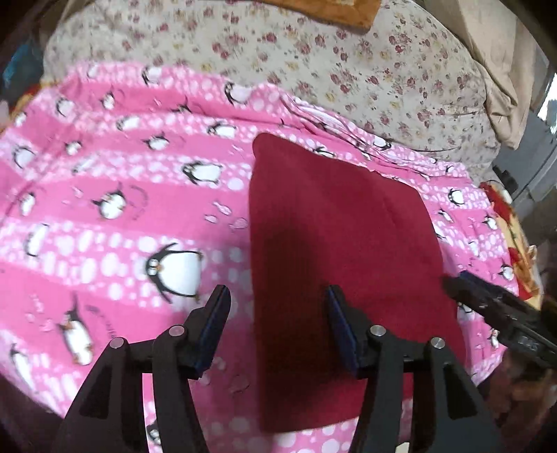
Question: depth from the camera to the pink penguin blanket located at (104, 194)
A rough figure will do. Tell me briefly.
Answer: Roughly 0.18 metres from the viewpoint.

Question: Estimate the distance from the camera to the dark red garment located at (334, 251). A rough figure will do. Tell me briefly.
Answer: Approximately 0.15 metres.

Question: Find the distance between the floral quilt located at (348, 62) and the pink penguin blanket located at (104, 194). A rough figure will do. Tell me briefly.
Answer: Around 0.53 metres.

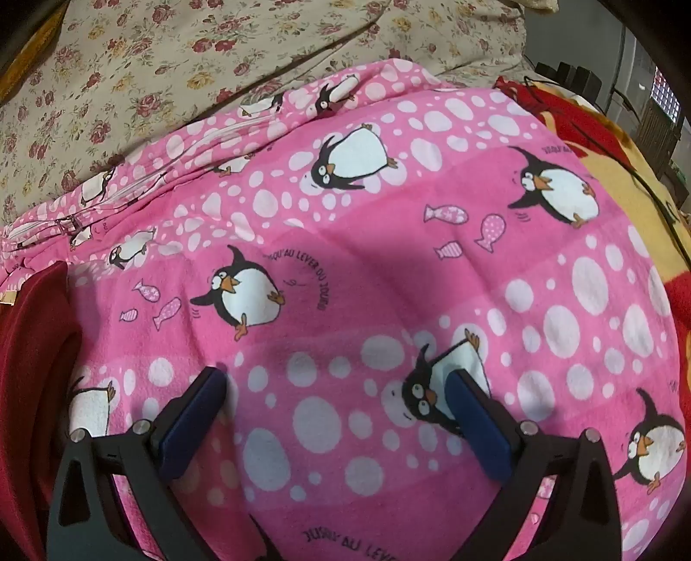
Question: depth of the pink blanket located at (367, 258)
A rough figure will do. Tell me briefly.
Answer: Roughly 0.13 metres from the viewpoint.

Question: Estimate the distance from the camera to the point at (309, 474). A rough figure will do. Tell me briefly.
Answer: Approximately 0.07 metres.

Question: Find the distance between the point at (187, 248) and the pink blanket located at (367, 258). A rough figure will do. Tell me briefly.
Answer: Around 0.11 metres.

